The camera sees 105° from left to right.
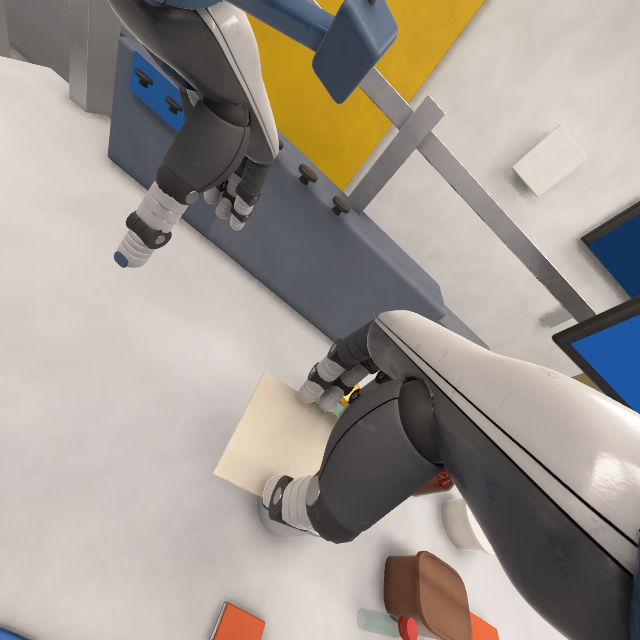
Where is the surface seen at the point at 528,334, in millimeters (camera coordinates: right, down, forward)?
(2711, 189, 3201)

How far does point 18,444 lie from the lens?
0.946 ft

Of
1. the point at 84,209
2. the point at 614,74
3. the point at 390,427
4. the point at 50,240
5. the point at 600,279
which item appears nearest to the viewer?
the point at 390,427

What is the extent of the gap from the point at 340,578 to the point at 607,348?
680 mm

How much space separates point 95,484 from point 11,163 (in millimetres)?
618

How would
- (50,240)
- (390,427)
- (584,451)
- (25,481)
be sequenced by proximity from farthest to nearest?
(50,240)
(25,481)
(390,427)
(584,451)

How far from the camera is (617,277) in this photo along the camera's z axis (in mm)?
2512

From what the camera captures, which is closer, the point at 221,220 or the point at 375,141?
the point at 221,220

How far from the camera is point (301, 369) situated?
2.035 ft

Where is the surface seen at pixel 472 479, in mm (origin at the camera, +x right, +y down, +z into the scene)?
(44, 46, 70)

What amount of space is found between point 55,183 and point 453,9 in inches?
118.03

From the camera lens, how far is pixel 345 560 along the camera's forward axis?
1.410 feet

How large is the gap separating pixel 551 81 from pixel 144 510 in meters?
3.504

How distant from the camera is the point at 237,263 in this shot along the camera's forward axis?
2.306 feet

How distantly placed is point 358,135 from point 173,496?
3.076m

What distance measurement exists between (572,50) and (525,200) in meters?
1.059

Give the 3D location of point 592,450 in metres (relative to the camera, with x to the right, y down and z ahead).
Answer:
(0.060, 0.029, 0.055)

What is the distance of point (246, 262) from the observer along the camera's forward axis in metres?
0.682

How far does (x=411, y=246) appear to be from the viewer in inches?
118.39

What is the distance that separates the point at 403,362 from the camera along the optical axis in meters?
0.115

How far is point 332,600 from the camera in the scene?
15.18 inches

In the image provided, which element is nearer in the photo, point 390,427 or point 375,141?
point 390,427
